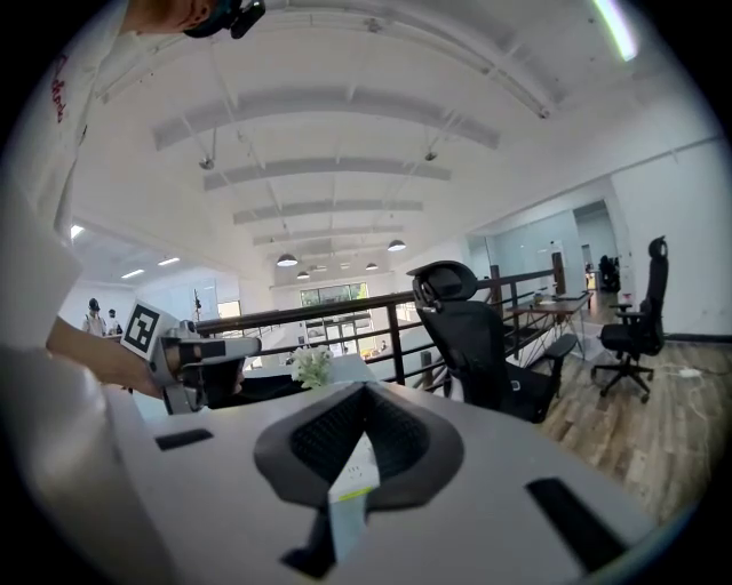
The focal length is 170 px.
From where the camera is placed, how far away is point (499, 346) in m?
0.45

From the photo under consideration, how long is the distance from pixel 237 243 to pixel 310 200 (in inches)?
99.02

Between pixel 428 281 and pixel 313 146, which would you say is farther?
pixel 313 146

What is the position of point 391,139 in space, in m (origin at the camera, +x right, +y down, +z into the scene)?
(0.422, -2.854, 2.533)

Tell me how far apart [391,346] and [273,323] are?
0.77 meters

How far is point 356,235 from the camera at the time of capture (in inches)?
230.66

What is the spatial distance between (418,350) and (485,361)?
2.248 feet

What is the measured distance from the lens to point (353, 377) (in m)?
0.59

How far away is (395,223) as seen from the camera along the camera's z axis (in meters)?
5.62

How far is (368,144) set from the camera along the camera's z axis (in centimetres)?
262.1

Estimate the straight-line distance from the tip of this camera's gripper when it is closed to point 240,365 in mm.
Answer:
198

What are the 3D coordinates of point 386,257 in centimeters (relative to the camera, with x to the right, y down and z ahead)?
(67.1, -143.4, 660.1)

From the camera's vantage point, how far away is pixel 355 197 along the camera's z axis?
4.30 metres

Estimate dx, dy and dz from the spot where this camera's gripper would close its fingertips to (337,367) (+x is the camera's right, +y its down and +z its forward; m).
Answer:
(-0.123, 0.255, 0.581)

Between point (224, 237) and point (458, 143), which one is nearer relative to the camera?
point (458, 143)

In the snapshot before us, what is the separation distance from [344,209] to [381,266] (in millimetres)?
2809

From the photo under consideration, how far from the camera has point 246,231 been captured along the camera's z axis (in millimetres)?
4382

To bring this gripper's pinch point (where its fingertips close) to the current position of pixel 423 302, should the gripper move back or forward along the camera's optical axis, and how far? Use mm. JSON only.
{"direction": "forward", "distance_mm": 550}

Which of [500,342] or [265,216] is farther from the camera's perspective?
[265,216]

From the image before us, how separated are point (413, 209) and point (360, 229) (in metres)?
1.80

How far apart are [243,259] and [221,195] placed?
2200mm

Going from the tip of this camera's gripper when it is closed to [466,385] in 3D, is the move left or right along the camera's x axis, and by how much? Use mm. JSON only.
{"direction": "right", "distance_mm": 430}

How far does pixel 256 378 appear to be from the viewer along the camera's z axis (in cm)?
58.1

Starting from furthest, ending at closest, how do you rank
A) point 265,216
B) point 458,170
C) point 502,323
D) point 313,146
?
point 265,216 → point 458,170 → point 313,146 → point 502,323

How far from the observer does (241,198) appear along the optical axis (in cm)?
308.2

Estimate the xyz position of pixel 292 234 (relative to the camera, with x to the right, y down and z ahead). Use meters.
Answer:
(-2.452, -1.912, 5.089)

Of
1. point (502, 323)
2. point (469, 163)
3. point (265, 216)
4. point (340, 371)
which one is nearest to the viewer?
point (502, 323)
